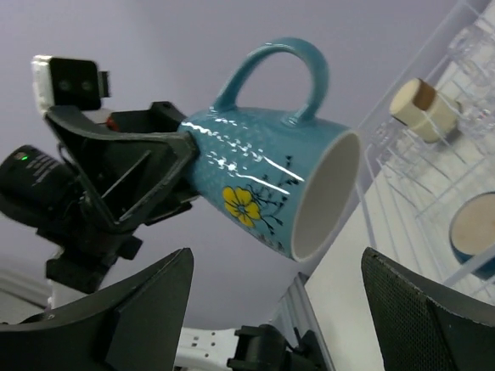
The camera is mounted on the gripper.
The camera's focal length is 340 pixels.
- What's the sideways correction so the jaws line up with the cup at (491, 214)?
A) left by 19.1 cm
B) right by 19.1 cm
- B
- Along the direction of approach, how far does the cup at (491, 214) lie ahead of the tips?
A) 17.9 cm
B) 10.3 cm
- B
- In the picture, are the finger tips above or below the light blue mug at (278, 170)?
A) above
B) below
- B
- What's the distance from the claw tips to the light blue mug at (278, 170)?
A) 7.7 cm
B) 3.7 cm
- B
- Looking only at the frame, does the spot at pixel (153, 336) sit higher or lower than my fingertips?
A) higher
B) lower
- B
